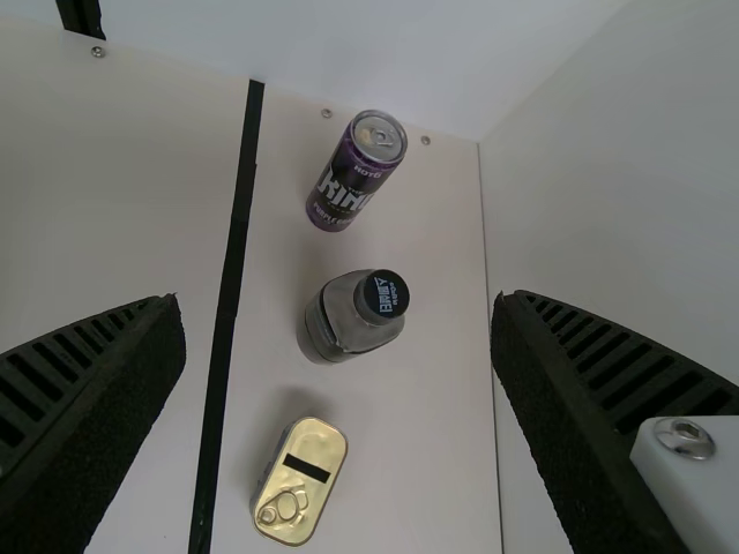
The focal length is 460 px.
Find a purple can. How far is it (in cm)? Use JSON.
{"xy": [373, 144], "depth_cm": 39.5}
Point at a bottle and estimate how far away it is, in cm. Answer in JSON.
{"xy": [355, 316], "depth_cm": 34.9}
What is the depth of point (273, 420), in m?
0.44
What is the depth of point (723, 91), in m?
0.34
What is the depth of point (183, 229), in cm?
46.1
